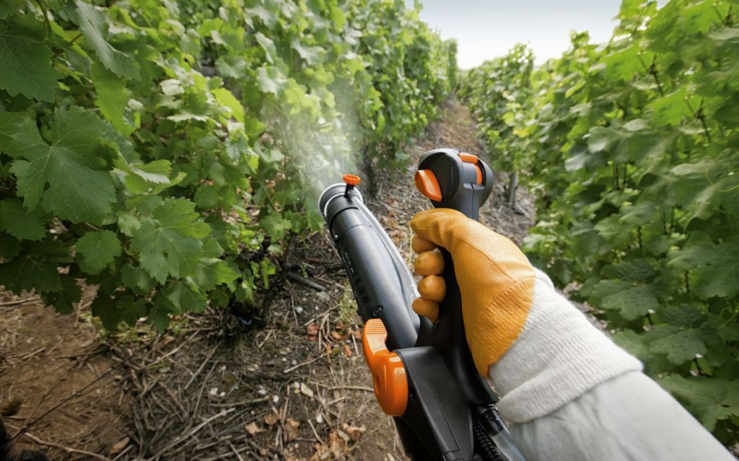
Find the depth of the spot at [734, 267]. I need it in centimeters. 41.4
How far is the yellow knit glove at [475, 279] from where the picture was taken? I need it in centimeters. 32.4
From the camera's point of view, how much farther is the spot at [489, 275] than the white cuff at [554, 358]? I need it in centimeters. 5.8
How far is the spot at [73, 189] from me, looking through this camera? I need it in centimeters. 33.2
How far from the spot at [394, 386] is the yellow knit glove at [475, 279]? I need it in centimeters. 12.0
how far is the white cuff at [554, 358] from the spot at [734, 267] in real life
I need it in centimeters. 31.8
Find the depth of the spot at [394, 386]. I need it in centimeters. 33.9
